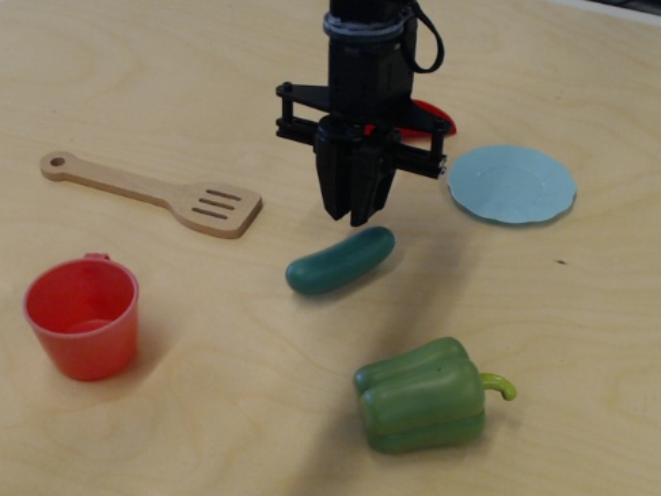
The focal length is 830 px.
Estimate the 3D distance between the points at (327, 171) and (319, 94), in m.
0.042
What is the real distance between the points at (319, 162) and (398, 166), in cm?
4.4
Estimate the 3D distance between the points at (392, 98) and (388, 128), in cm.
1.5
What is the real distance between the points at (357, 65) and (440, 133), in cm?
5.3
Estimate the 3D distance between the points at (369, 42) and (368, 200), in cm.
8.4
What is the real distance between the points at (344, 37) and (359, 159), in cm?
6.5
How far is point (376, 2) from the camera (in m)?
0.389
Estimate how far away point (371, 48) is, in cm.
40.2
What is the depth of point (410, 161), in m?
0.430
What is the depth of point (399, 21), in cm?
40.4
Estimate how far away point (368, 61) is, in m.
0.407
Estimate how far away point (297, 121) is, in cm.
46.4
